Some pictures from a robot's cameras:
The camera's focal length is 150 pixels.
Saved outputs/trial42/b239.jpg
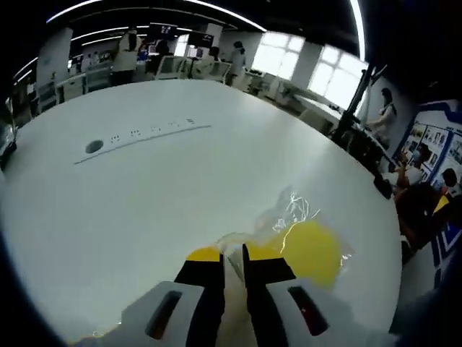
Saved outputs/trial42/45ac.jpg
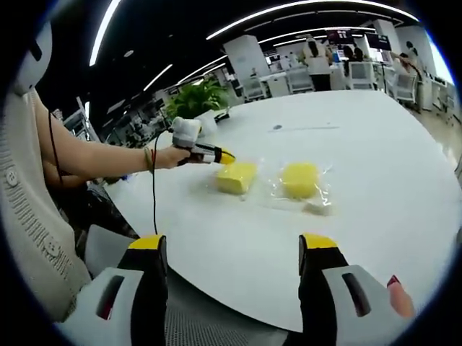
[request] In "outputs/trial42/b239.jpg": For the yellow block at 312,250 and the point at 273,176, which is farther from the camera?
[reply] The point at 273,176.
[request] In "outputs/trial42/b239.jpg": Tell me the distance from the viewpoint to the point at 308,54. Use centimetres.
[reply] 311 cm.
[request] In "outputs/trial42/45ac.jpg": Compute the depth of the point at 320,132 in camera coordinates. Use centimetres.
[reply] 45 cm.
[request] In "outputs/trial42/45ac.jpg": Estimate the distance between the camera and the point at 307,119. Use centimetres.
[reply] 56 cm.
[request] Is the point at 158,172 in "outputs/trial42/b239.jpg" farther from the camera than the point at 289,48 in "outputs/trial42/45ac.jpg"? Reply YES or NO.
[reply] NO.
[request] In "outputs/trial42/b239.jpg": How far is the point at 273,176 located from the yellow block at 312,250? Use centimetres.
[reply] 15 cm.
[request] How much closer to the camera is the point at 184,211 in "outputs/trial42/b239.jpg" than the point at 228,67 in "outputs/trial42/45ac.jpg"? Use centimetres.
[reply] 448 cm.
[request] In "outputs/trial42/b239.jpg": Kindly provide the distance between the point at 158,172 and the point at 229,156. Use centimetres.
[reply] 12 cm.
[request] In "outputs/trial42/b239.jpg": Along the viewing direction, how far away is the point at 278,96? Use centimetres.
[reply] 433 cm.
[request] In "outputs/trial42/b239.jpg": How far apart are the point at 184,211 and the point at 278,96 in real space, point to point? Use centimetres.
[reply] 511 cm.
